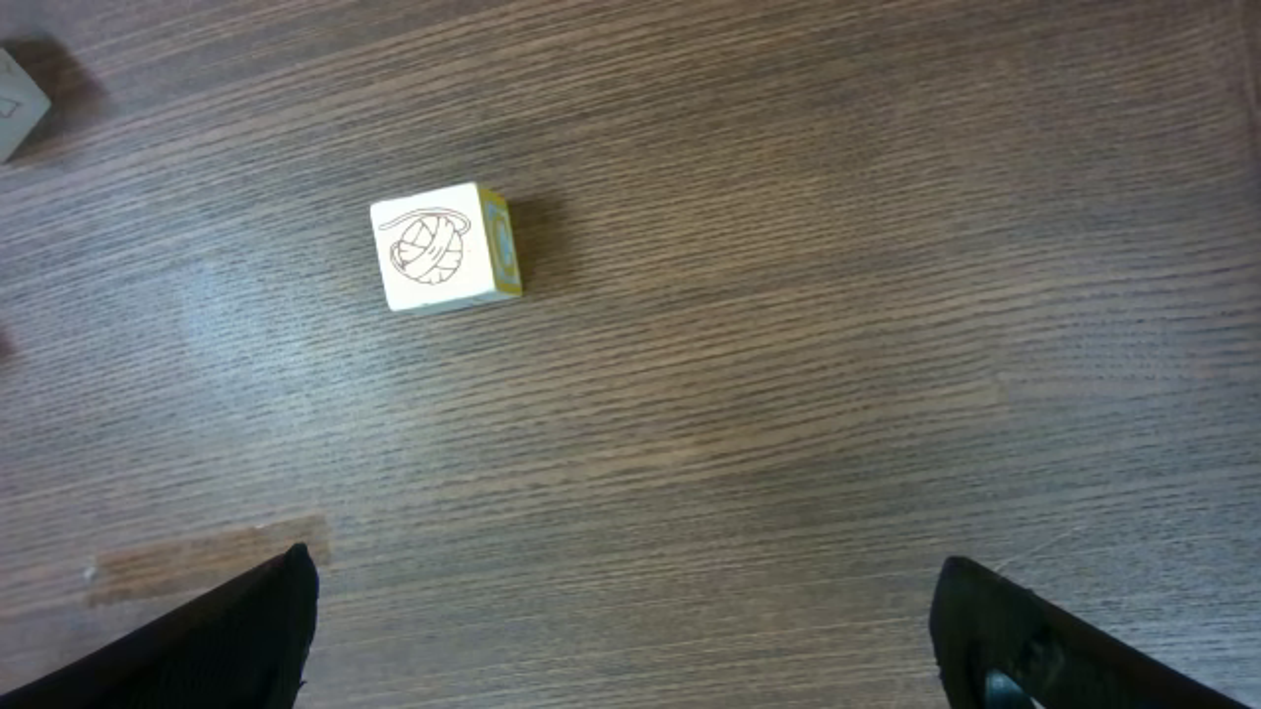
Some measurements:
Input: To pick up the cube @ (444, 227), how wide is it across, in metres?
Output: About 0.036 metres
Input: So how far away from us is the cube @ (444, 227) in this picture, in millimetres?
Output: About 168 millimetres
